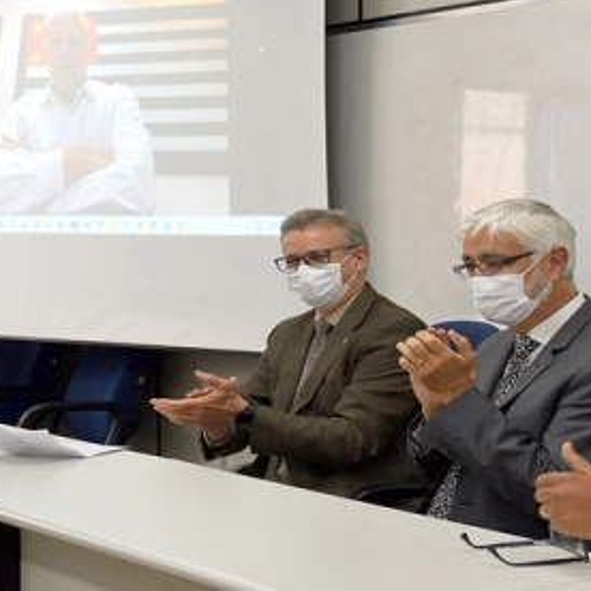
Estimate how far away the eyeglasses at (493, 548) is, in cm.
196.9
